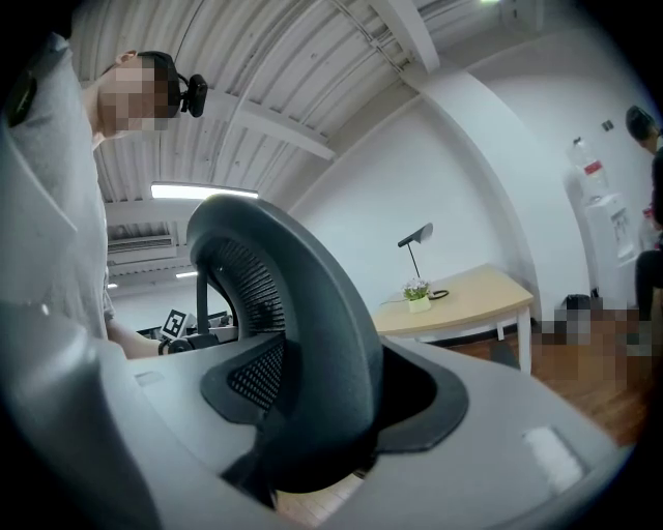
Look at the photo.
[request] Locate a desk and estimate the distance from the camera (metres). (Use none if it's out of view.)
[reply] (467, 305), 0.6 metres
